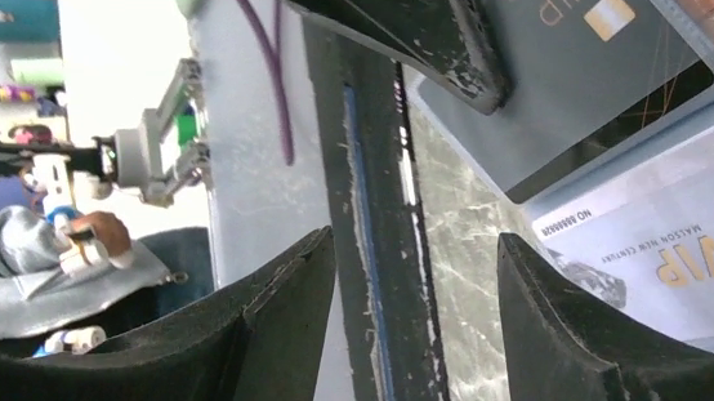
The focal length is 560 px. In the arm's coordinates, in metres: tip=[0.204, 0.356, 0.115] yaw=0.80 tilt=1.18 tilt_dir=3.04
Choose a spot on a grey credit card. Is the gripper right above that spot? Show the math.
Grey credit card: pixel (603, 66)
Spot straight below the gripper: (566, 226)
Error right in the picture ≈ 0.030 m
Error up in the picture ≈ 0.047 m
Picture right, in the arm's axes = (cos(yaw), sin(yaw)) = (cos(0.80), sin(0.80)) = (0.697, 0.717)
Picture up, in the arm's axes = (-sin(yaw), cos(yaw)) = (-0.717, 0.697)
Move = error right * picture right + error up * picture up = 0.030 * (0.697, 0.717) + 0.047 * (-0.717, 0.697) = (-0.013, 0.054) m
Goal = tip + move = (0.204, 0.356) + (-0.013, 0.054) = (0.191, 0.410) m
Length of the move = sqrt((-0.013)^2 + 0.054^2) = 0.056 m
Lined up (within 0.02 m)? 0.056 >= 0.02, so no
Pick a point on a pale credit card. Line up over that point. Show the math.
Pale credit card: pixel (695, 241)
Spot straight below the gripper: (566, 226)
Error right in the picture ≈ 0.040 m
Error up in the picture ≈ 0.000 m
Picture right, in the arm's axes = (cos(yaw), sin(yaw)) = (cos(0.80), sin(0.80)) = (0.697, 0.717)
Picture up, in the arm's axes = (-sin(yaw), cos(yaw)) = (-0.717, 0.697)
Move = error right * picture right + error up * picture up = 0.040 * (0.697, 0.717) + 0.000 * (-0.717, 0.697) = (0.028, 0.029) m
Goal = tip + move = (0.204, 0.356) + (0.028, 0.029) = (0.232, 0.385) m
Length of the move = sqrt(0.028^2 + 0.029^2) = 0.040 m
Lined up to begin with (within 0.02 m)? 0.040 >= 0.02, so no
